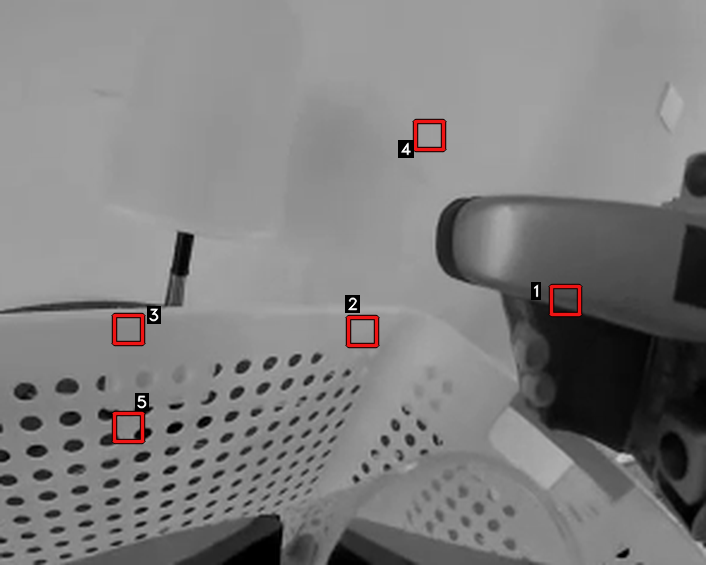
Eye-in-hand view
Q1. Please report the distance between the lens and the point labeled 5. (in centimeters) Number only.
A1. 12.6

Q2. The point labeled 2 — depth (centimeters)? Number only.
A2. 20.1

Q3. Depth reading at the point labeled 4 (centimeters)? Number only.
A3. 55.6

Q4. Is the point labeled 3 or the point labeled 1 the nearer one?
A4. point labeled 1

